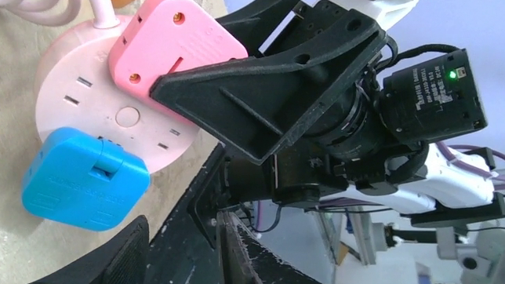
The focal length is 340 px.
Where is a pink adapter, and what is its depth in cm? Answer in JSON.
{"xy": [83, 103], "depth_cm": 18.1}
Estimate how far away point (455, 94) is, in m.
0.222
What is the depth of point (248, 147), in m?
0.203
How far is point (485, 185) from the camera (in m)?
0.406
